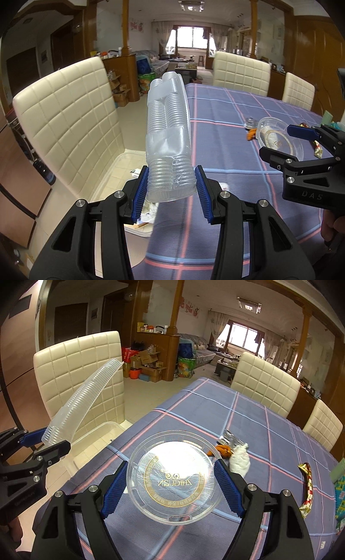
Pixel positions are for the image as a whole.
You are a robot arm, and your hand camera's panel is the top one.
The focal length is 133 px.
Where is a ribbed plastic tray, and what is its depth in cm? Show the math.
Location: (168, 129)
Endpoints: (145, 136), (190, 136)
Span in the image = 190 - 145 = 45 px
Actual span: about 4.5 cm
Depth = focal length * actual span / span in the image = 133 * 4.5 / 45 = 13.3 cm
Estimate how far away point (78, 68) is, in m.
0.319
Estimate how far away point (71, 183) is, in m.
0.314
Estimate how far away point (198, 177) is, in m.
0.105
